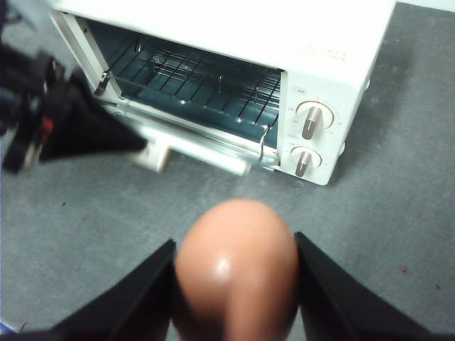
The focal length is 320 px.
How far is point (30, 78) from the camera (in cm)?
26.1
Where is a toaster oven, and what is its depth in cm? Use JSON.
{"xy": [234, 84], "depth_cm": 53.6}
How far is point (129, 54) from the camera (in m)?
0.50
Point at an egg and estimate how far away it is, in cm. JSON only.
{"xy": [237, 258], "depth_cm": 9.4}
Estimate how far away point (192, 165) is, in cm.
47.8
